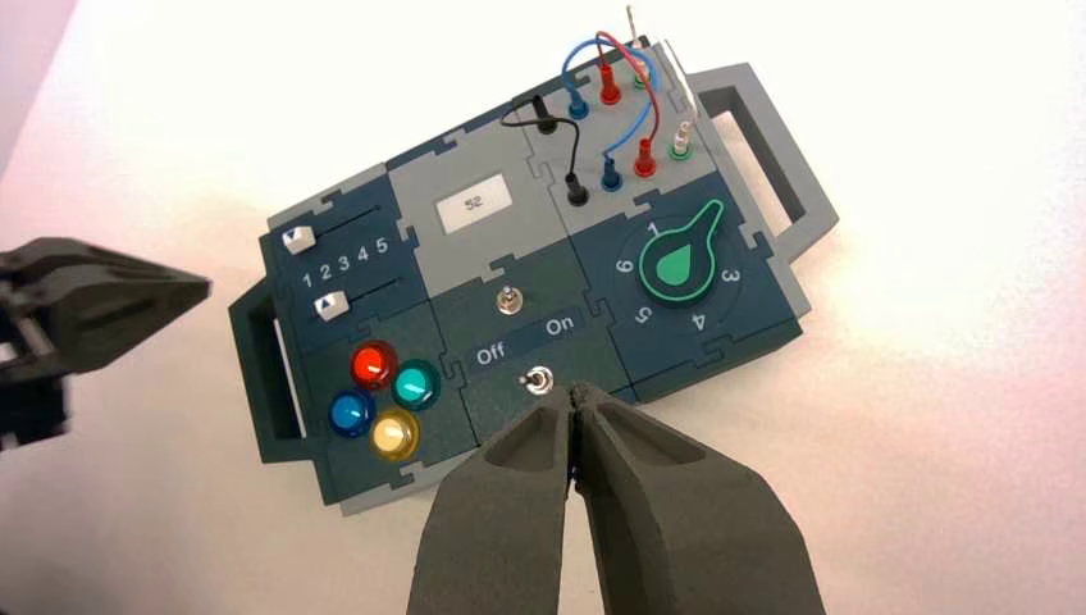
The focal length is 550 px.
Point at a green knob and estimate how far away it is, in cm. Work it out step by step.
Position in the image: (676, 263)
Edges: (644, 246), (714, 255)
Apparent span = √((714 - 644)² + (255 - 246)²) = 71 px
True span ≈ 3.9 cm
Depth = focal length · true span / apparent span = 550 · 3.9 / 71 = 30.2 cm
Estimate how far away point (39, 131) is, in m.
0.601
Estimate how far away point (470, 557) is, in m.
0.070
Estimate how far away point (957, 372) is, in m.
0.353
